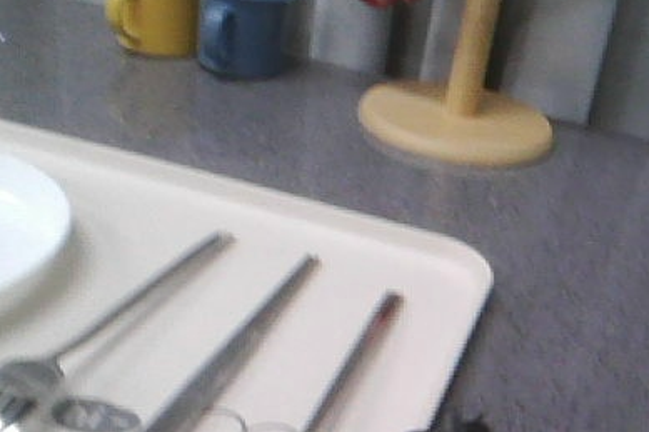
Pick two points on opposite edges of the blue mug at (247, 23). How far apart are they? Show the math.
Actual span ≈ 6.3 cm
Edge pixels: (199, 23), (284, 23)
Span in pixels = 284 − 199 = 85 px
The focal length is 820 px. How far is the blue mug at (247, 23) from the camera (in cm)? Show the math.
Depth = focal length × actual span / span in pixels = 820 × 6.3 / 85 = 60.8 cm
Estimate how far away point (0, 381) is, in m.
0.275
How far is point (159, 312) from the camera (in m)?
0.346
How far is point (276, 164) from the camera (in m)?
0.502
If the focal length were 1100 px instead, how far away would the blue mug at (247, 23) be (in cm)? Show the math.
Depth = focal length × actual span / span in pixels = 1100 × 6.3 / 85 = 81.5 cm
